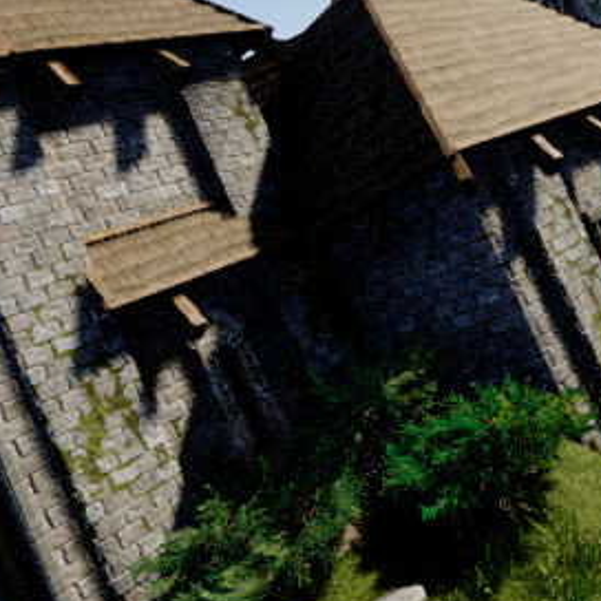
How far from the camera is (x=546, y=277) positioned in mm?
8086

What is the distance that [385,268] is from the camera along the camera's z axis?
943 cm

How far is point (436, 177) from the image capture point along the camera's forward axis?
813cm

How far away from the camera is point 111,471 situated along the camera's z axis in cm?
824

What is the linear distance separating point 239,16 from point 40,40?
2735 mm

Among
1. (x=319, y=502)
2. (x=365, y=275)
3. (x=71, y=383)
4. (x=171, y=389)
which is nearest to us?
(x=319, y=502)

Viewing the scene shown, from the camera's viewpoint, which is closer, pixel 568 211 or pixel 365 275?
pixel 568 211

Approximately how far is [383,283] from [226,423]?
257 centimetres

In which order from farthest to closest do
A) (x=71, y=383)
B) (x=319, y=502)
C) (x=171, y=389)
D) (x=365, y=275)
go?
(x=365, y=275) > (x=171, y=389) > (x=71, y=383) > (x=319, y=502)

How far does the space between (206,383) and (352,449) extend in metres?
2.06

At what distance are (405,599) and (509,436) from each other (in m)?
1.62

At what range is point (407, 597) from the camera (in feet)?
20.0

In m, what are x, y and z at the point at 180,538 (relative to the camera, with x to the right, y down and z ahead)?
(-0.98, 2.08, 7.24)

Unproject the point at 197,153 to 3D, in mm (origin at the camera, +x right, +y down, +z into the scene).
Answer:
(-1296, -2004, 9744)

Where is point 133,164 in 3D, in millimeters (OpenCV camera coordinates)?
(-1982, -1748, 9286)

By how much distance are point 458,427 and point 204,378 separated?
3.30 m

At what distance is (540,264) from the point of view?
319 inches

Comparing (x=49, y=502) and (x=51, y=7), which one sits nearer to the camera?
(x=49, y=502)

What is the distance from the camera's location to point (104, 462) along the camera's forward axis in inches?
324

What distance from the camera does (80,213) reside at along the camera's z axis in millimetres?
8847

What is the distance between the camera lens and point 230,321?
30.6 feet

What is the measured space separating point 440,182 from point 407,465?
10.5 feet
